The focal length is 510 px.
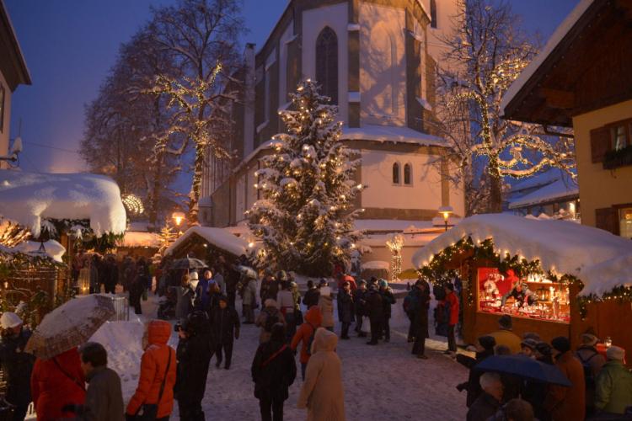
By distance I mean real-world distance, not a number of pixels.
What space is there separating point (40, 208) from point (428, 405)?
8.41 meters

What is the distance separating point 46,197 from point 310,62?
26.0m

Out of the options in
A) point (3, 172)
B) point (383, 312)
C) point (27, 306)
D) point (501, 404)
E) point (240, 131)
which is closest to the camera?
point (501, 404)

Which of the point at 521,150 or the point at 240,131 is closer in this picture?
the point at 521,150

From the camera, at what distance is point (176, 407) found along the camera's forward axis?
816cm

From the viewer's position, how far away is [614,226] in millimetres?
11984

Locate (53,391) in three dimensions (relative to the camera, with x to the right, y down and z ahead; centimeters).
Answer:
(-214, 148, 417)

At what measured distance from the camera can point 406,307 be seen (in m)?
13.1

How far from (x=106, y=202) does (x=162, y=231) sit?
20232 mm

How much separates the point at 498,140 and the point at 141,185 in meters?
27.3

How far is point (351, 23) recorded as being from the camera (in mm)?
33000

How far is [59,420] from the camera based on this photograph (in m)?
4.07

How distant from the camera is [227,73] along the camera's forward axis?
34.7 metres

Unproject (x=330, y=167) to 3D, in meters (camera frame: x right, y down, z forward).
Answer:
(0.65, -1.93, 22.67)

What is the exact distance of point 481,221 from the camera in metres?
11.4

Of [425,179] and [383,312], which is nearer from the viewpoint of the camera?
[383,312]

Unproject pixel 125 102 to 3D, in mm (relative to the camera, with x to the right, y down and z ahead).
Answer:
(-12491, -7118, 33594)

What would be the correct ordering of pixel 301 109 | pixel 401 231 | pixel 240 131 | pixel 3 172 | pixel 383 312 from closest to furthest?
pixel 3 172
pixel 383 312
pixel 301 109
pixel 401 231
pixel 240 131

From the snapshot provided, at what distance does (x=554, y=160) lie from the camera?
22594 mm

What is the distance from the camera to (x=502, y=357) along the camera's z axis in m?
4.62

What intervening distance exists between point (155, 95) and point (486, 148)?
2179 cm

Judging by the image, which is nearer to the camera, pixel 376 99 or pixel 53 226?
pixel 53 226

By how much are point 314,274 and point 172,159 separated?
1997cm
